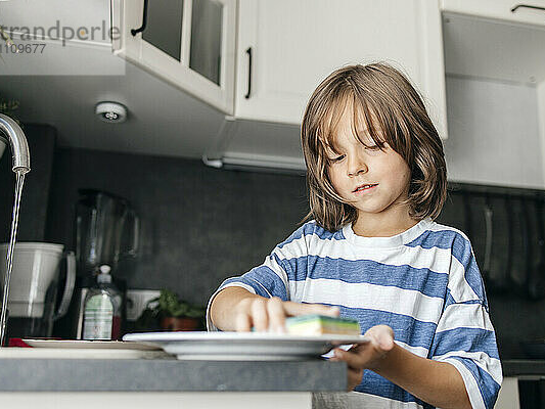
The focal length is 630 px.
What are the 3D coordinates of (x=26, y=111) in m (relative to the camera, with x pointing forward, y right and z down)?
(1.56, -0.61, -0.23)

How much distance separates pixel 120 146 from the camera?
1786 millimetres

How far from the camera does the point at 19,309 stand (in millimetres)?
1443

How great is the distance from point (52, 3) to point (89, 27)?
80mm

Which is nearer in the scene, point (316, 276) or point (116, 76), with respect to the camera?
point (316, 276)

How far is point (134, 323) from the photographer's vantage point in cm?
168

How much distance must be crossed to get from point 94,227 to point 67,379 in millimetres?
1264

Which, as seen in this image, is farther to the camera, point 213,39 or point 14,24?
point 213,39

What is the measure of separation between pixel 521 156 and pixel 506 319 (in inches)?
21.5

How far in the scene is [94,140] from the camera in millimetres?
1748

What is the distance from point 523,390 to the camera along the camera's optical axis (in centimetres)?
148

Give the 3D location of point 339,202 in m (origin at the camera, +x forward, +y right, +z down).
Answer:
(1.02, 0.11, 0.00)

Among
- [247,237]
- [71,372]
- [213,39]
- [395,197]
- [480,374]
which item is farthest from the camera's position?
[247,237]

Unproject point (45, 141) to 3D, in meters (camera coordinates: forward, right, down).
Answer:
(1.65, -0.59, -0.16)

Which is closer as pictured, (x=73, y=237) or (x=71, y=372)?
(x=71, y=372)

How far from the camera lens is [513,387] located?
1478 millimetres

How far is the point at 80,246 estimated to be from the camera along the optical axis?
1.66 m

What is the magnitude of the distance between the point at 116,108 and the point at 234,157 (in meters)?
0.45

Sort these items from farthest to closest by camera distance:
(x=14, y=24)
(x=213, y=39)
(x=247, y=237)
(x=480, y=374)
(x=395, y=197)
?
(x=247, y=237) > (x=213, y=39) > (x=14, y=24) > (x=395, y=197) > (x=480, y=374)

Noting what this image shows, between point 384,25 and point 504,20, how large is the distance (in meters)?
0.35

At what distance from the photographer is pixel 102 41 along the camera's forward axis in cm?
122

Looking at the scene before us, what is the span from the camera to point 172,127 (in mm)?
1638

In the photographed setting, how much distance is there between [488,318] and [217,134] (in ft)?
3.27
